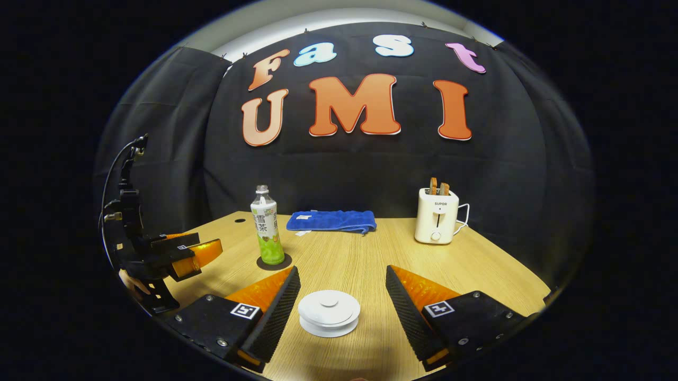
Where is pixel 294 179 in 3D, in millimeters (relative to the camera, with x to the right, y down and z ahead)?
(-195, -75, 713)

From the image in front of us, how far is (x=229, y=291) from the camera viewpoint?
221mm

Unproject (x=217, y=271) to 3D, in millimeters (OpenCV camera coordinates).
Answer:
(-277, 198, 276)

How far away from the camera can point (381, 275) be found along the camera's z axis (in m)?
0.301

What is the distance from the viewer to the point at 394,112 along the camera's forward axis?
56.1 centimetres

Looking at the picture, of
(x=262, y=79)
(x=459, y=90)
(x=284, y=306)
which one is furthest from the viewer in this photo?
(x=262, y=79)

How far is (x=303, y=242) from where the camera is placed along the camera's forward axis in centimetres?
47.6

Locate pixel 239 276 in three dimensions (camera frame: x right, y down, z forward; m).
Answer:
(-0.214, 0.196, 0.277)

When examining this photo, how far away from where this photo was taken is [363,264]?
350 mm

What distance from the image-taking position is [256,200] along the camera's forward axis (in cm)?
31.8

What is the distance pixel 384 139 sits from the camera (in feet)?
1.961

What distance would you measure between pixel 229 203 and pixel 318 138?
25.60 inches

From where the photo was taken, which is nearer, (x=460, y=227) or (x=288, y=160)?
(x=460, y=227)

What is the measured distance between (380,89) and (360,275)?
28.23 inches

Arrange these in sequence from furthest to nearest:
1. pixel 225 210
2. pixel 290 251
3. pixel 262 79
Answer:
pixel 225 210
pixel 262 79
pixel 290 251

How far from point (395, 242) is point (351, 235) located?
145mm

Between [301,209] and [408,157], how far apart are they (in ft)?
1.676

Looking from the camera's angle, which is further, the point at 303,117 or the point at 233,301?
the point at 303,117

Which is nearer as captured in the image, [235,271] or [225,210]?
[235,271]

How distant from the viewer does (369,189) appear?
2.148ft

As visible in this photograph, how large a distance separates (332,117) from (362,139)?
16.1cm

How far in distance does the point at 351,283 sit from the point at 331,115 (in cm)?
65.1

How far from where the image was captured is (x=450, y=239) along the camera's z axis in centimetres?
39.0
